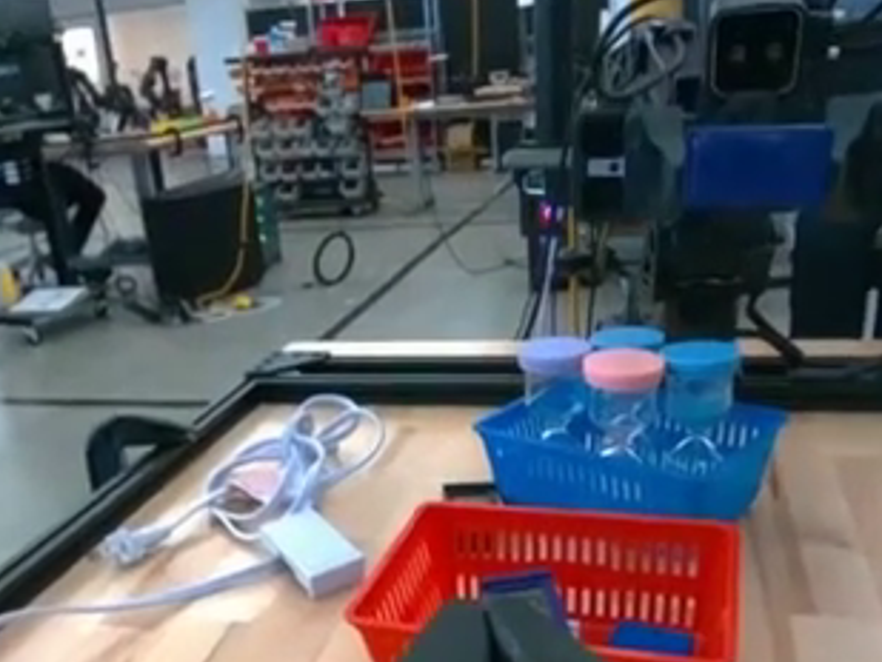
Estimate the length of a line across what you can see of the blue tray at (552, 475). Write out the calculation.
Actual size ≈ 15.9 cm
Opposite edges: (489, 460), (768, 464)
Size in the image = √((768 − 489)² + (464 − 460)²) = 279 px
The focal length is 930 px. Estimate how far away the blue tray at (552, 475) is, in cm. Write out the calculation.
Distance from the camera = focal length × actual size / size in the image = 930 × 15.9 / 279 = 53.0 cm
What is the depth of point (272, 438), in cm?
66.0
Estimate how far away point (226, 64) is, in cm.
497.9
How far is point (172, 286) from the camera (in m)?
4.592
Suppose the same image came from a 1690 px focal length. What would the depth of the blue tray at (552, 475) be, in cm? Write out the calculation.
Distance from the camera = focal length × actual size / size in the image = 1690 × 15.9 / 279 = 96.3 cm
